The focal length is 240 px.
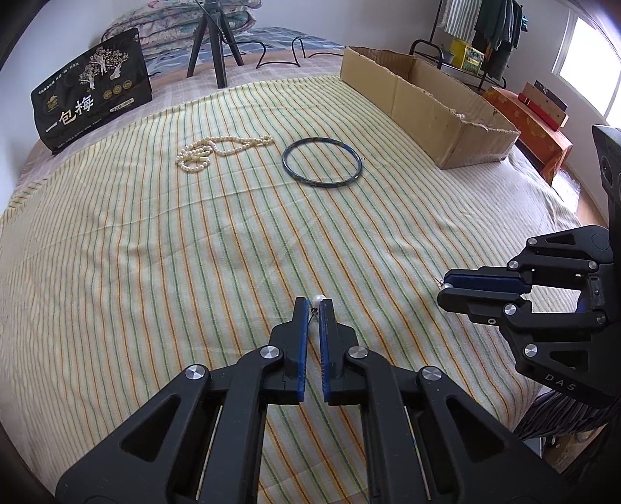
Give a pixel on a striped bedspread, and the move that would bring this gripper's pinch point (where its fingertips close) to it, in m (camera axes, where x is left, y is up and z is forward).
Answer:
[155,252], offset (0.108, 0.030, 0.009)

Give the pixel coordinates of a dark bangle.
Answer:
(321, 185)

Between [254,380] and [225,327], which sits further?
[225,327]

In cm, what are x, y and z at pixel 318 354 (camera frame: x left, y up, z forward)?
(-0.4, -5.9, 11.9)

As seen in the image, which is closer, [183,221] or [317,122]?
[183,221]

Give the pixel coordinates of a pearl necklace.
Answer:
[217, 149]

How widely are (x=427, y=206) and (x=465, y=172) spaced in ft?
0.33

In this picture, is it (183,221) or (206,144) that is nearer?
(183,221)

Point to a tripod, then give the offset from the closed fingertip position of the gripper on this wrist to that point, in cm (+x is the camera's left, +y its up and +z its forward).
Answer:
(216, 49), offset (15.6, 35.7, 14.2)

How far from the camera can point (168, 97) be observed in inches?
11.25

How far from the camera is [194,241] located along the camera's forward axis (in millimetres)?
147

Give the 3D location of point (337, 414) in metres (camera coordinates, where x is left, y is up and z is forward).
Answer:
(-0.013, -0.087, 0.100)

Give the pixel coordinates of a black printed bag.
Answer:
(89, 104)

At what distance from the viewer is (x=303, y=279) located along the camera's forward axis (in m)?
0.14

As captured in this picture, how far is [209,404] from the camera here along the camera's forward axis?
6.1cm

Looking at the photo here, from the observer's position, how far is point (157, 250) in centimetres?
14.1

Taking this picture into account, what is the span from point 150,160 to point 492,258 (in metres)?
0.33

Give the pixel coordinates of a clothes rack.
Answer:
(502, 29)

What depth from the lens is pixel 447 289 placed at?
4.94 inches

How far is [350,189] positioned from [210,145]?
0.461 feet

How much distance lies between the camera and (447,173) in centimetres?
21.8

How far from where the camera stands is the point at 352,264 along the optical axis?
149 millimetres

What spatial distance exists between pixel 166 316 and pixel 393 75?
318mm
